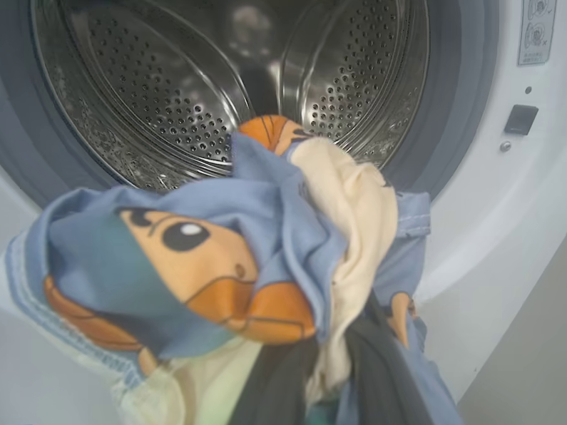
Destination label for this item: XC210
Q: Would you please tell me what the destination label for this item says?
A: The destination label says XC210.
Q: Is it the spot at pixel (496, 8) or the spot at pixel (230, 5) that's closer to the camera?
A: The spot at pixel (496, 8).
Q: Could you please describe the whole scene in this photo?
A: A gripper is holding a bunched-up piece of fabric in front of an open, front-loading washing machine. The fabric is mostly blue and cream, with a printed cartoon character in orange and tan tones. Behind it, the shiny, perforated metal drum is visible inside a grey rubber seal and a white housing.
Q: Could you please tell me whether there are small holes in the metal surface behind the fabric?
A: Yes, the metal surface has many small holes in it.
